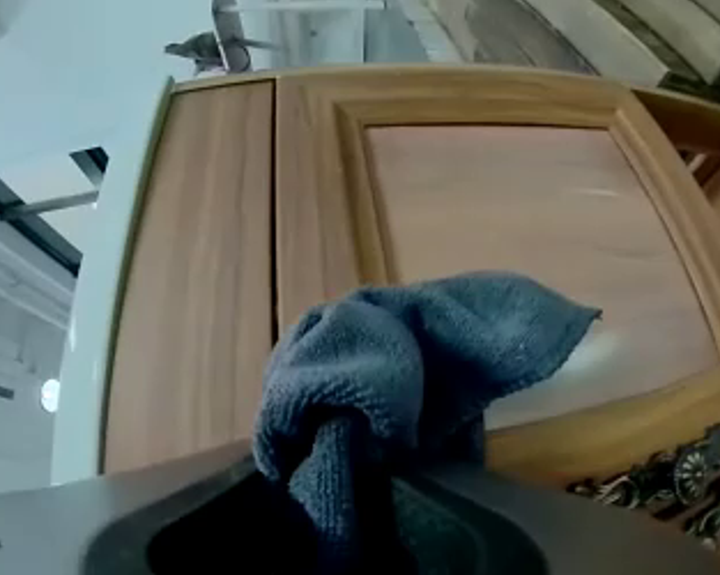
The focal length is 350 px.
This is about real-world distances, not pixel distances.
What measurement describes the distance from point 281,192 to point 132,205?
81mm

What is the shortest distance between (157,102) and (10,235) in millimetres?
5712

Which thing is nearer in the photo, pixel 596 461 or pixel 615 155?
pixel 596 461

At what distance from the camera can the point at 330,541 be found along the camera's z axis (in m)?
0.080

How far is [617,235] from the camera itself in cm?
17.7

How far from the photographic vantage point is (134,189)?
0.161 metres

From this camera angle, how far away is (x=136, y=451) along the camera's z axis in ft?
0.376

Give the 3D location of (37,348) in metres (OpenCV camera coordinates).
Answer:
(-5.200, 1.053, 4.285)

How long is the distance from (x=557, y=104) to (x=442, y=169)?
0.374 feet

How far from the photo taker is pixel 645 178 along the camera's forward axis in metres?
0.194

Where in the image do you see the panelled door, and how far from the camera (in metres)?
(544, 240), 0.171 metres

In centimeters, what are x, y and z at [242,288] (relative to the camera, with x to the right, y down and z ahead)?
(-5.1, 0.1, 14.6)

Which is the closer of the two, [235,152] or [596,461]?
[596,461]

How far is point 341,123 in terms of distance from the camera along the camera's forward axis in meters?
0.191

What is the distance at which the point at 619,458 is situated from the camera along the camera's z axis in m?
0.121

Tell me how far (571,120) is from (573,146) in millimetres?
24

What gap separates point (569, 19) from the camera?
46.6cm

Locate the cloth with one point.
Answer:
[394, 355]

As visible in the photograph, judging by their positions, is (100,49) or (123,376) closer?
(123,376)
